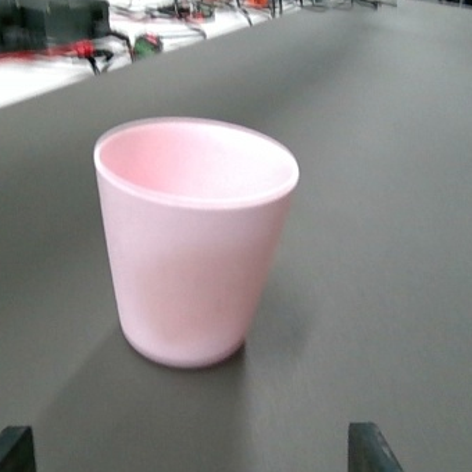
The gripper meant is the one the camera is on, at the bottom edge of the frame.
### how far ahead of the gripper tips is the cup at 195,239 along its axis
About 0.7 in

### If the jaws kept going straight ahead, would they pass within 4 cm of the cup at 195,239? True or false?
False

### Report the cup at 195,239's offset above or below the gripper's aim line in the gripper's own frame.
2.6 in up

